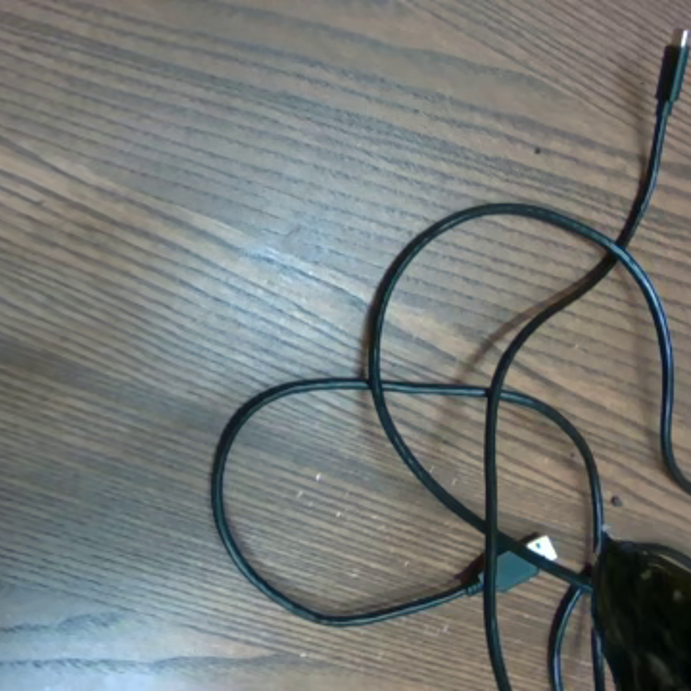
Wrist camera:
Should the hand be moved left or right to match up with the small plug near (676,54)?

Right

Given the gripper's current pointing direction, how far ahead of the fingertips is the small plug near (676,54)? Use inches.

10.2 in

